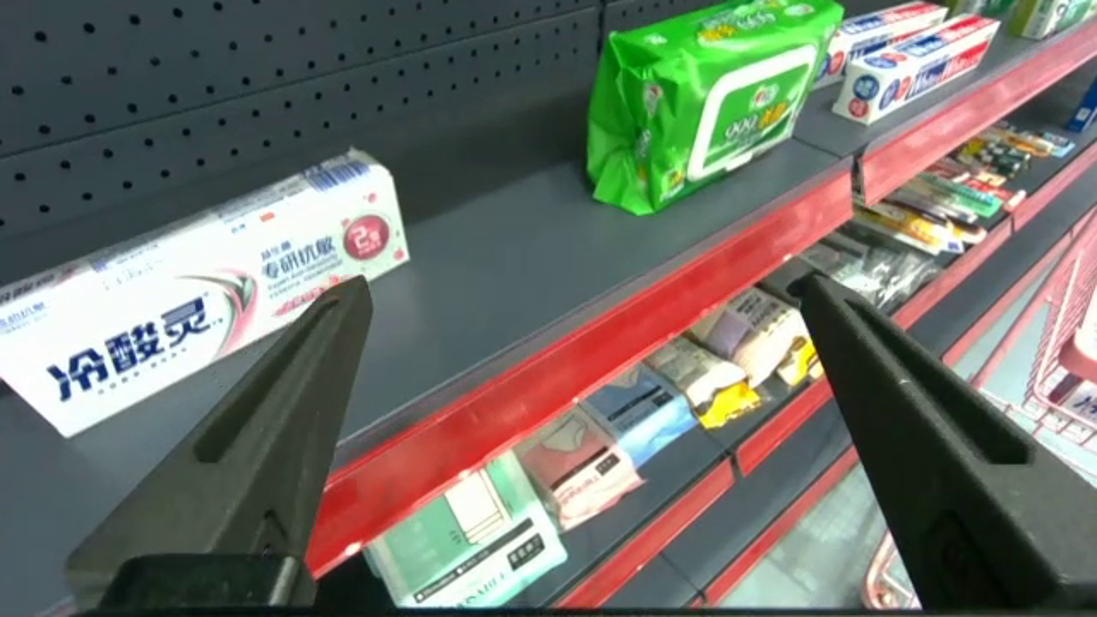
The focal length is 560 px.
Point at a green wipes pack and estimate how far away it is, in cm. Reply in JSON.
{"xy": [703, 96], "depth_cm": 33.6}
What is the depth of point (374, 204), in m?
0.317
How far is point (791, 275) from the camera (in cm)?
83.0
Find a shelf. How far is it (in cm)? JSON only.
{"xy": [515, 225], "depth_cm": 38.2}
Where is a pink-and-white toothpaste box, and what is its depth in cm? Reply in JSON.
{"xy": [208, 292], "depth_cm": 27.9}
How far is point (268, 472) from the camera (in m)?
0.081
